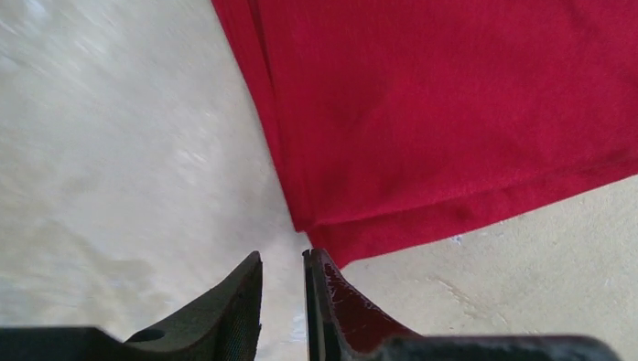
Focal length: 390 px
Q1. From where this photo was taken, how far away is the surface at (130, 168) in m? Just the number.
A1. 0.155

Q2. Which lies at a shorter distance from the camera: the surface at (167, 119) or the surface at (502, 322)?
A2. surface at (167, 119)

Q3. How far off is the surface at (264, 108) from the surface at (502, 322) in m? Just the number.
A3. 0.169

Q4. The surface at (389, 186) vs the surface at (145, 21): is the first one farther from the camera?
A4. yes

Q5. Is distance camera to the surface at (264, 108) smaller than 0.063 metres?
A5. no

Q6. camera to the surface at (452, 25) distance pls
Report lengths in m. Just the number.
A6. 0.145

Q7. Judging from the image, how far is the surface at (452, 25) from the surface at (167, 119) in m? Just the number.
A7. 0.112

